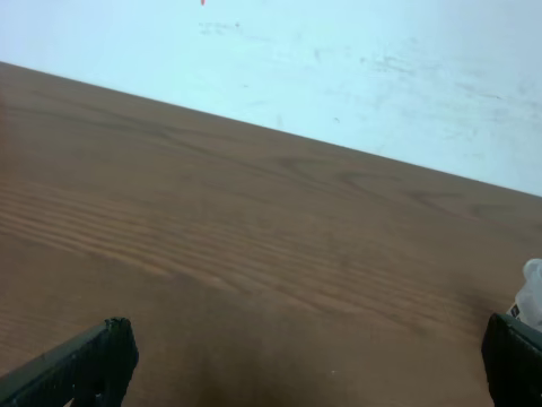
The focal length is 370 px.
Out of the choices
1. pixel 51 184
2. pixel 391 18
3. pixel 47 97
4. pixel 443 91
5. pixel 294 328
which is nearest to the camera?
pixel 294 328

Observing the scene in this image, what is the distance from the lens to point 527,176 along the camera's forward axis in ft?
1.878

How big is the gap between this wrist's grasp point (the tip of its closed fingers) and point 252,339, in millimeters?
215

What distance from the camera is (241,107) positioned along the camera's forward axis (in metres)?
0.603

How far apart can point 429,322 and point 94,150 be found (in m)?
0.433

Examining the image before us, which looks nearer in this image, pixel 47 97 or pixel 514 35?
pixel 514 35

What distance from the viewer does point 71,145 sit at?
0.477 metres

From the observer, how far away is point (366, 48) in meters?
0.513

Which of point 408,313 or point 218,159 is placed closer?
point 408,313

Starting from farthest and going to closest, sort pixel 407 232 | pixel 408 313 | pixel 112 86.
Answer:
pixel 112 86 > pixel 407 232 > pixel 408 313

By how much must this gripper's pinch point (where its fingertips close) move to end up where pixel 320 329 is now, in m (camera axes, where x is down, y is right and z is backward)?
(0.075, 0.036, -0.218)

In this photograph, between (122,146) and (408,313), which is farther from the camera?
(122,146)

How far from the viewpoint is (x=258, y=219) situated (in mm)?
417

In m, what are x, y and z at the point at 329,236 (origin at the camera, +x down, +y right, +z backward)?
(0.038, 0.067, -0.415)

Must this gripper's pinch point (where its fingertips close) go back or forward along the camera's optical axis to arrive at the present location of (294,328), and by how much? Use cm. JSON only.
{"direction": "forward", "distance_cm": 21.4}

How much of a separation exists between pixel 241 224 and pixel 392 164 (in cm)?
30.7

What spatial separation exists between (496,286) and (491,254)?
5.8 cm

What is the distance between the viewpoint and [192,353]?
0.916ft

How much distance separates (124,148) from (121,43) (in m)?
0.202

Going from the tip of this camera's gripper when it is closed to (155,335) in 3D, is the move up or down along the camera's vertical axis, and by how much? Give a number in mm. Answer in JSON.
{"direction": "down", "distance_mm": 67}

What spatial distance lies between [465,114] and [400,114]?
3.88 inches

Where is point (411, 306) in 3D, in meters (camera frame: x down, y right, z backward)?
(0.102, 0.138, -0.349)

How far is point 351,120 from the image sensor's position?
0.578 metres

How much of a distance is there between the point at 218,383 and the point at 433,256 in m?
0.283

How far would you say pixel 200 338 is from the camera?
28.9 cm

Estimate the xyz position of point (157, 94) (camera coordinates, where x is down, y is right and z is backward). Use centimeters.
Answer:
(-17.9, -18.5, -62.0)

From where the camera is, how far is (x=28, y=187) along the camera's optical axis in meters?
0.400
